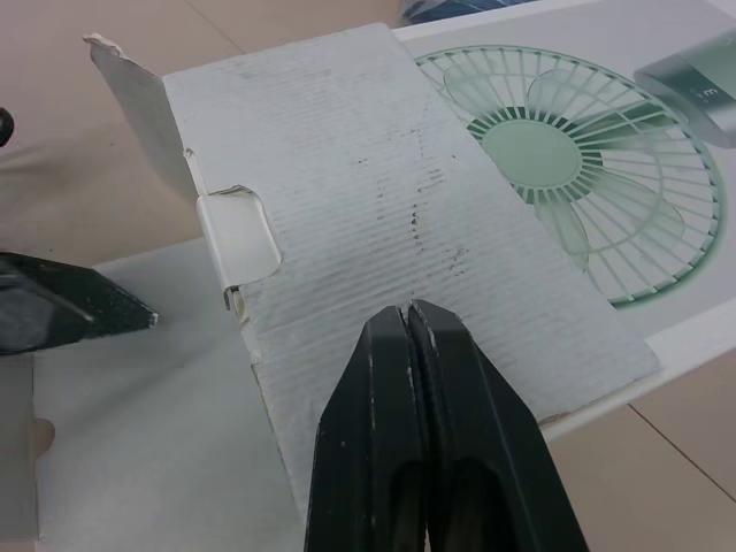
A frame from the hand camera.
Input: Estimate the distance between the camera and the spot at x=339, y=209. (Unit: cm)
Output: Approx. 11.9 cm
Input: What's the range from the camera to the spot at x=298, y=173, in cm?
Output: Approx. 12.5 cm
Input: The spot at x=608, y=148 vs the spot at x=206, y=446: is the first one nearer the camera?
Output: Yes
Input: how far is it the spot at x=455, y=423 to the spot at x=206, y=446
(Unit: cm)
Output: Approx. 13.8 cm
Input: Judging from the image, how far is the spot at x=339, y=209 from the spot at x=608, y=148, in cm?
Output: Approx. 9.0 cm
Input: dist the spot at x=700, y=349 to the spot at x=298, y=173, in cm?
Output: Approx. 11.2 cm
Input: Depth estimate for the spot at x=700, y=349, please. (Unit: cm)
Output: Approx. 10.9 cm
